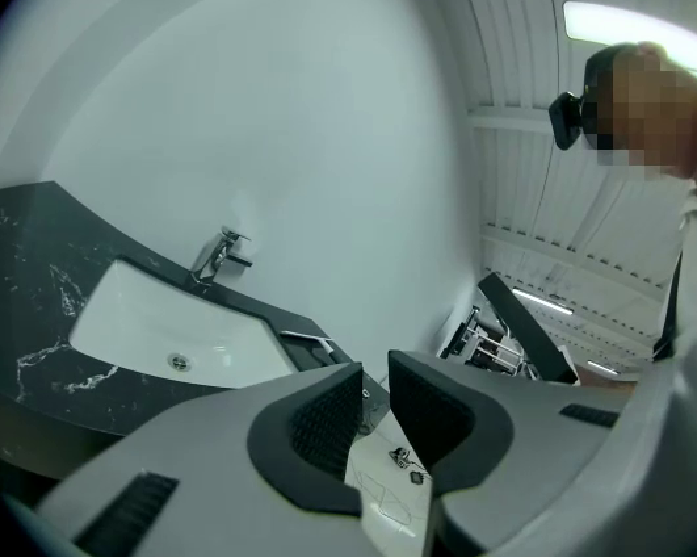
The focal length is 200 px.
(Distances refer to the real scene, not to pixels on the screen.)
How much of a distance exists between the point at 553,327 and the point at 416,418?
6189 mm

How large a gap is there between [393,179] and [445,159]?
61.9cm

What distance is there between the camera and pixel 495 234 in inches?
91.96

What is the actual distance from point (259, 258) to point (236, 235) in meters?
0.141

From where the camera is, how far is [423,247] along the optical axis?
1.367m

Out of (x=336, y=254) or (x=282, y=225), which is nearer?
(x=282, y=225)

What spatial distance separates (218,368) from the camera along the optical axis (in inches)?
11.96

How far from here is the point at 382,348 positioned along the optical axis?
1534mm

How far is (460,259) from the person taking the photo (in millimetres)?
2121

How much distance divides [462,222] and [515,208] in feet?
2.858

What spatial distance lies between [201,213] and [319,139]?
1.453ft

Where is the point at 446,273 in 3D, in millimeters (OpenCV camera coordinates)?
(1044, -37, 1946)

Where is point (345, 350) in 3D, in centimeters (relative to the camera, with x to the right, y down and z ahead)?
(-2.1, 43.6, 118.6)

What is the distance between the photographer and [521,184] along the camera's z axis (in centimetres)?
147.5

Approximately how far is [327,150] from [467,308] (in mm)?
3912

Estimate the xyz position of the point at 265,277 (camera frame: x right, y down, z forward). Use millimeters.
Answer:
(-293, 0, 687)

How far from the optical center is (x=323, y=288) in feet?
2.895

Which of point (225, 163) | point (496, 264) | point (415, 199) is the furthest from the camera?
point (496, 264)

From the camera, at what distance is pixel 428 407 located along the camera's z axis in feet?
0.242

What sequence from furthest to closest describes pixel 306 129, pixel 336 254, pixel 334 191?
pixel 336 254
pixel 334 191
pixel 306 129

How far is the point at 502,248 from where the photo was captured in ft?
8.587

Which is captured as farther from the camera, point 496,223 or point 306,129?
point 496,223
